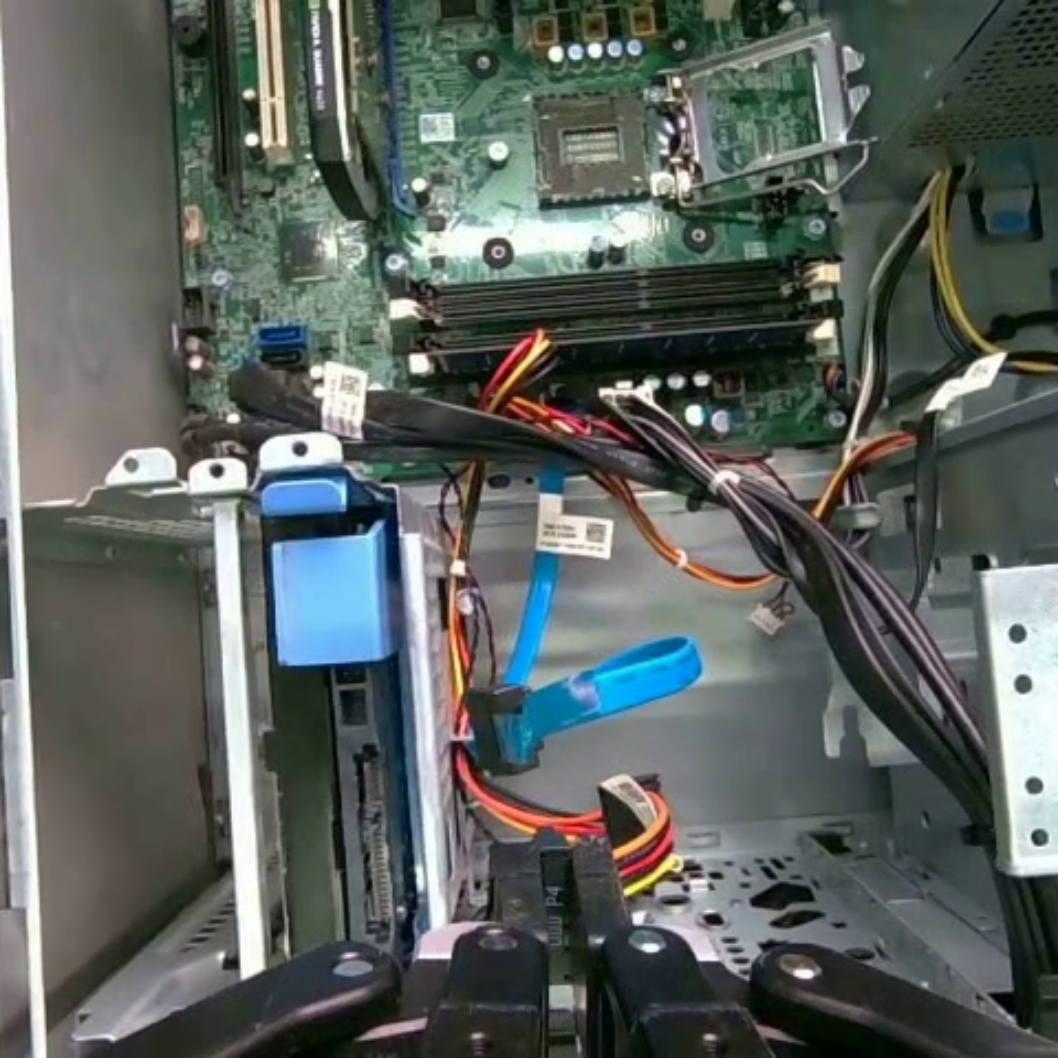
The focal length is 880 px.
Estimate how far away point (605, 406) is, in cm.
27.1
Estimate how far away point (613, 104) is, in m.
0.326
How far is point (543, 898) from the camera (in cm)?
12.9
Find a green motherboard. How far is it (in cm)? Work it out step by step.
Location: (508, 126)
Edge pixels: (181, 223), (832, 223)
Span in the image = 832 − 181 = 651 px
Actual span ≈ 24.2 cm
Distance from the camera = focal length × actual span / span in the image = 880 × 24.2 / 651 = 32.7 cm
